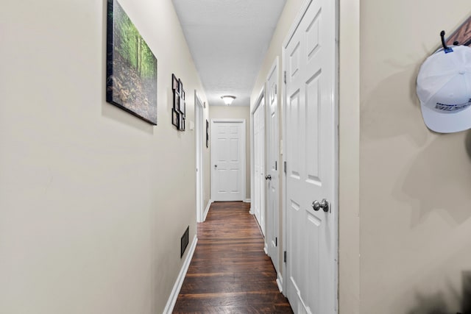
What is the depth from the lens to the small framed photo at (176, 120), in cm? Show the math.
Edges: (172, 108), (177, 129)
Physical size parallel to the image plane ≈ 18.6 cm
Apparent size = √((177 − 172)² + (129 − 108)²) = 22 px
Focal length ≈ 230 px
Depth = focal length × physical size ÷ apparent size = 230 × 18.6 ÷ 22 = 194.5 cm
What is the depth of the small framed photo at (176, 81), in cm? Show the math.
Edges: (173, 73), (173, 89)
Physical size parallel to the image plane ≈ 13.5 cm
Apparent size = 89 − 73 = 16 px
Depth = focal length × physical size ÷ apparent size = 230 × 13.5 ÷ 16 = 194.1 cm
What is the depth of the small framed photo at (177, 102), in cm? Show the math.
Edges: (176, 91), (176, 110)
Physical size parallel to the image plane ≈ 16.6 cm
Apparent size = 110 − 91 = 19 px
Depth = focal length × physical size ÷ apparent size = 230 × 16.6 ÷ 19 = 200.9 cm
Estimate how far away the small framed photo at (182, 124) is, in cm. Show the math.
Edges: (182, 115), (181, 131)
Physical size parallel to the image plane ≈ 15.3 cm
Apparent size = √((182 − 181)² + (131 − 115)²) = 16 px
Depth = focal length × physical size ÷ apparent size = 230 × 15.3 ÷ 16 = 219.9 cm
